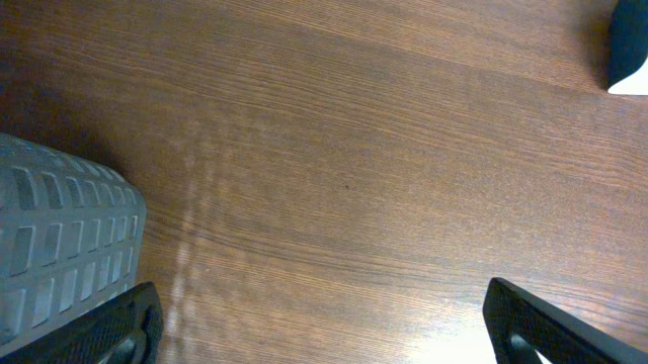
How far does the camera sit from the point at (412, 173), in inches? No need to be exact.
Somewhere near 15 inches.
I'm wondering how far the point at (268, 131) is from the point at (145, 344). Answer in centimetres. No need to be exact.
My estimate is 31 centimetres.
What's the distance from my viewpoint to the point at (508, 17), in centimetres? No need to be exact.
It's about 40 centimetres away.
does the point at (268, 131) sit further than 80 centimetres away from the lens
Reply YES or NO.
NO
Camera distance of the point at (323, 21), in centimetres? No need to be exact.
Roughly 39 centimetres.
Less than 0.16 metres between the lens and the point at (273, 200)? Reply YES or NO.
NO
